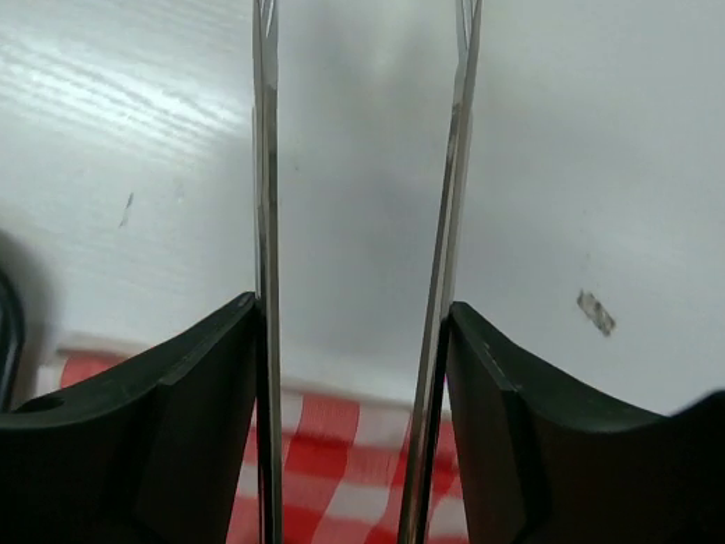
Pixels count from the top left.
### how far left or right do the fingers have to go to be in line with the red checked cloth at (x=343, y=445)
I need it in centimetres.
For the fingers to line up with the red checked cloth, the hand should shift 0.9 cm left.

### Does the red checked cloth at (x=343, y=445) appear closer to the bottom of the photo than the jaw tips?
Yes.

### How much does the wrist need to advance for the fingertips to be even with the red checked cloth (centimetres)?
The along-axis distance from the fingertips to the red checked cloth works out to 1.2 cm.

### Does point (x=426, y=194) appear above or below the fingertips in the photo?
Point (x=426, y=194) appears above the fingertips in the photo.

